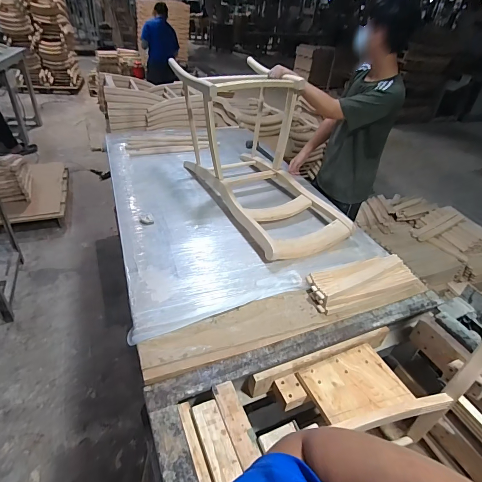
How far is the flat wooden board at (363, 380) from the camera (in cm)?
83.7
